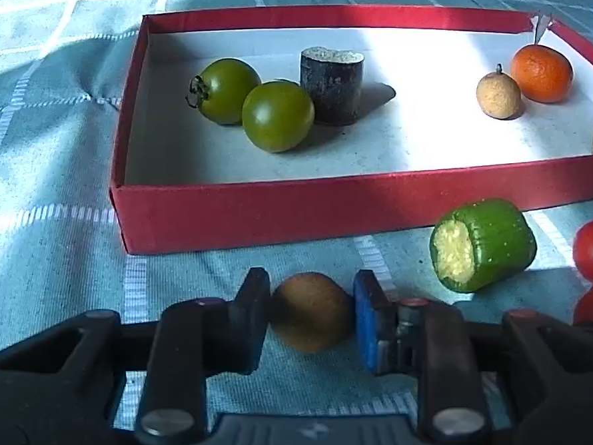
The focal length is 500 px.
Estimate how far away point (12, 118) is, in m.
0.250
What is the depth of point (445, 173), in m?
0.184
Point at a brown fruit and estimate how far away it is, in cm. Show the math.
Pixel: (310, 312)
Opposite edges: (312, 272), (312, 354)
Size in pixels = 354 - 272 = 82 px
Actual size ~ 2.5 cm
Depth = focal length * actual size / size in pixels = 500 * 2.5 / 82 = 15.2 cm
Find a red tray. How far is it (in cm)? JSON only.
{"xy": [395, 197], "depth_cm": 18.7}
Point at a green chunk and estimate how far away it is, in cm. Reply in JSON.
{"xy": [485, 245], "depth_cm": 16.8}
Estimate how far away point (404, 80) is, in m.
0.316
